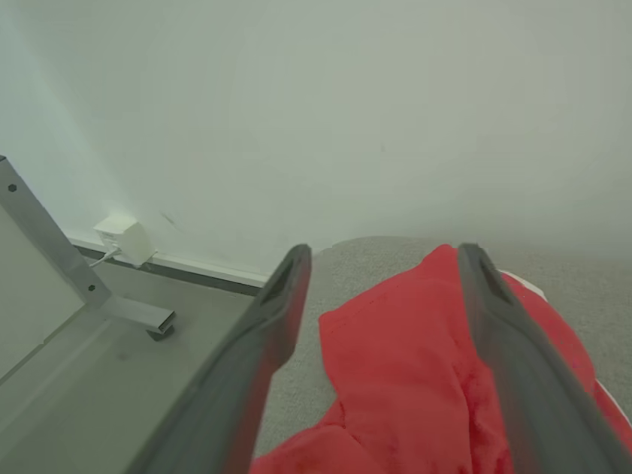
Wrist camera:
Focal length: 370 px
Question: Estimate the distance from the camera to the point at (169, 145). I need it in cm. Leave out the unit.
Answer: 59.7

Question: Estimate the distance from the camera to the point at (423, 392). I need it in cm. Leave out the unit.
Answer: 17.7

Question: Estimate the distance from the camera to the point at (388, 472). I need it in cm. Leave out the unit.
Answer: 14.3

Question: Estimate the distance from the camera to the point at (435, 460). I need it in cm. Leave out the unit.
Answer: 14.1

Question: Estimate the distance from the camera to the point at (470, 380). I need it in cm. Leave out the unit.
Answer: 18.1

